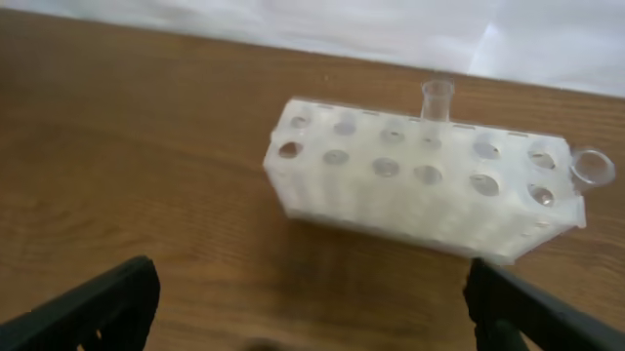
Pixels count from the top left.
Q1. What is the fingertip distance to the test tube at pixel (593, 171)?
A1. The test tube at pixel (593, 171) is 30.0 cm away.

